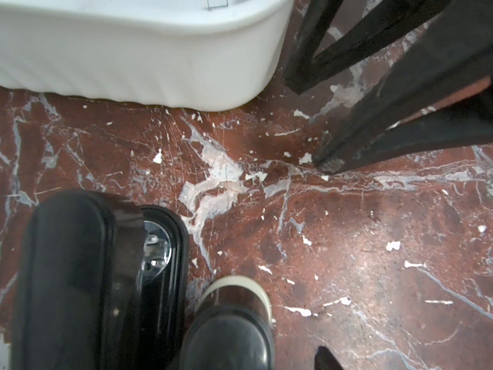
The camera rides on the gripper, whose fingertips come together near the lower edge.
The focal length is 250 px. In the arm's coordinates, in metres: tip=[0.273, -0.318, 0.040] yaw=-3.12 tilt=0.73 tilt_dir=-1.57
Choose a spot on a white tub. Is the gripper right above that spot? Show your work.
White tub: pixel (171, 52)
Spot straight below the gripper: (251, 345)
Gap right in the picture ~ -0.033 m
Gap up in the picture ~ 0.112 m
Picture right, in the arm's axes = (cos(yaw), sin(yaw)) = (cos(-3.12), sin(-3.12)) = (-1.000, -0.022)
Picture up, in the arm's axes = (-sin(yaw), cos(yaw)) = (0.022, -1.000)
Move = gap right * picture right + gap up * picture up = -0.033 * (-1.000, -0.022) + 0.112 * (0.022, -1.000) = (0.035, -0.111) m
Goal = tip + move = (0.273, -0.318) + (0.035, -0.111) = (0.308, -0.429) m
Length of the move = sqrt(0.035**2 + (-0.111)**2) = 0.116 m
Lined up (within 0.02 m)? 0.116 >= 0.02, so no
